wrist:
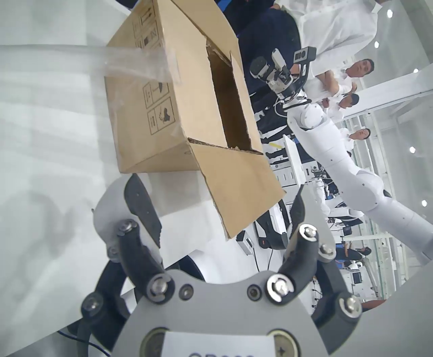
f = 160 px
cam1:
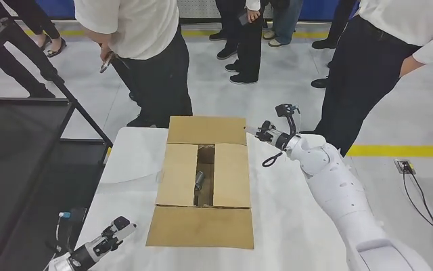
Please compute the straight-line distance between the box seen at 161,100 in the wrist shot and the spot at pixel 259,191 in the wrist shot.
about 207mm
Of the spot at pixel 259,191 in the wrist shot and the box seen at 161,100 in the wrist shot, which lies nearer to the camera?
the box seen at 161,100 in the wrist shot
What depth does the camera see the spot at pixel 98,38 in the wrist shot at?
about 284mm
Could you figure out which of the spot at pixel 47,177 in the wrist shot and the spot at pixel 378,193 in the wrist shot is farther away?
the spot at pixel 378,193 in the wrist shot
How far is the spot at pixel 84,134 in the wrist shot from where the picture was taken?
about 242mm
